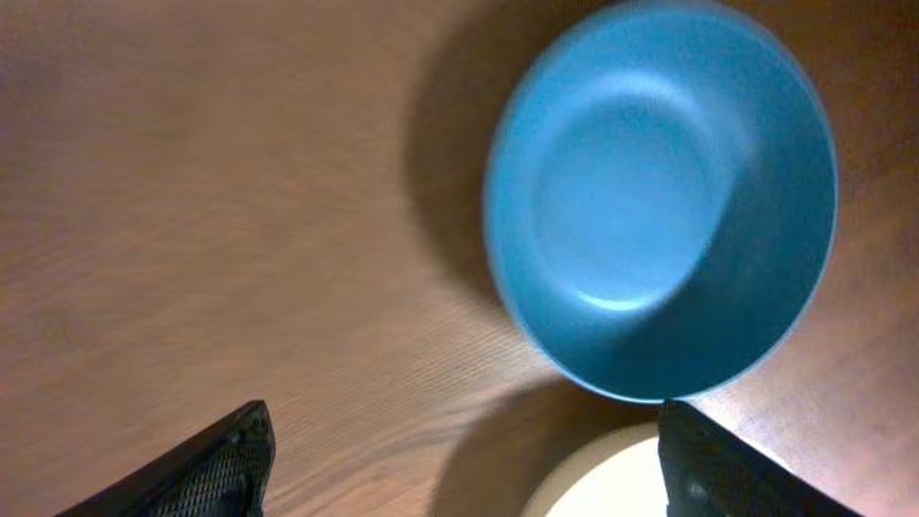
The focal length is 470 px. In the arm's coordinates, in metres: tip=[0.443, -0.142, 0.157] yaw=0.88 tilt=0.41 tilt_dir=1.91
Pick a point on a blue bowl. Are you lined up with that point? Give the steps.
Blue bowl: at (662, 187)
Going straight down, the gripper lands at: (391, 295)
Offset right in the image ≈ 0.166 m
Offset up in the image ≈ 0.062 m
Image right, in the arm's axes = (cos(yaw), sin(yaw)) = (cos(0.88), sin(0.88)) = (0.637, 0.771)
Image up, in the arm's axes = (-sin(yaw), cos(yaw)) = (-0.771, 0.637)
Move = offset right · image right + offset up · image up = 0.166 · (0.637, 0.771) + 0.062 · (-0.771, 0.637) = (0.058, 0.167) m
Target = tip + move = (0.443, -0.142) + (0.058, 0.167) = (0.501, 0.025) m
Length of the move = √(0.058² + 0.167²) = 0.177 m
Lined up (within 0.02 m)? 0.177 ≥ 0.02, so no
